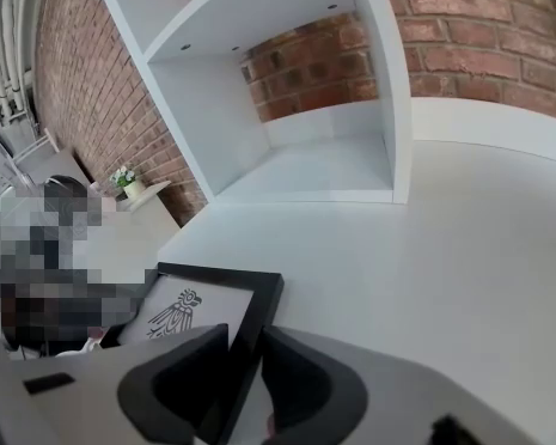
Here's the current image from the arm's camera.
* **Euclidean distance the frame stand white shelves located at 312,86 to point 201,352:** 52 centimeters
